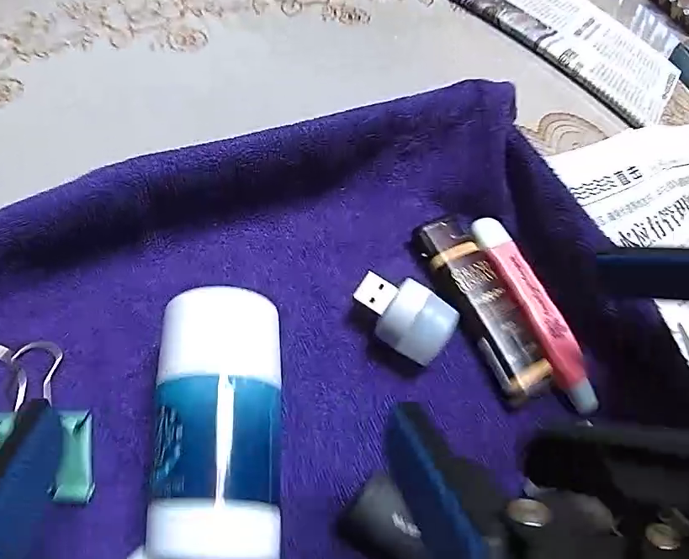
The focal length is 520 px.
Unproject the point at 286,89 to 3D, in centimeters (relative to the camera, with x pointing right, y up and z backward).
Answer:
(-2.7, 9.9, -25.7)

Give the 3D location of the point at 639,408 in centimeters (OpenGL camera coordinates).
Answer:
(12.6, -5.2, -18.6)

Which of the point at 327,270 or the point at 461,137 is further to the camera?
the point at 461,137

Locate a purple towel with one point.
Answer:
[318, 211]

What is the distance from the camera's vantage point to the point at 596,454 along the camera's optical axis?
0.099 metres

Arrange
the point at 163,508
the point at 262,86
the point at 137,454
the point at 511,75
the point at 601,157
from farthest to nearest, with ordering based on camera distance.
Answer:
the point at 511,75, the point at 601,157, the point at 262,86, the point at 137,454, the point at 163,508

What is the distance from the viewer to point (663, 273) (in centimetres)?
14.6

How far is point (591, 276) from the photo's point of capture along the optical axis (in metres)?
0.197

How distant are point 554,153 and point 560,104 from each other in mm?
57

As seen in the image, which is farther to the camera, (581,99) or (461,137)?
(581,99)

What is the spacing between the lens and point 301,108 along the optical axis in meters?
0.252

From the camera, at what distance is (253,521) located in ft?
0.376

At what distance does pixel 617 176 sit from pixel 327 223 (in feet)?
0.631

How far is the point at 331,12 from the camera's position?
311mm

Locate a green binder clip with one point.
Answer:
(73, 446)

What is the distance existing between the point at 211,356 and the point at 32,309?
7.9 centimetres

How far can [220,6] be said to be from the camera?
0.963ft

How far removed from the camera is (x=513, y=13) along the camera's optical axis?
1.176 feet

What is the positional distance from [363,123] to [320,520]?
0.145 m
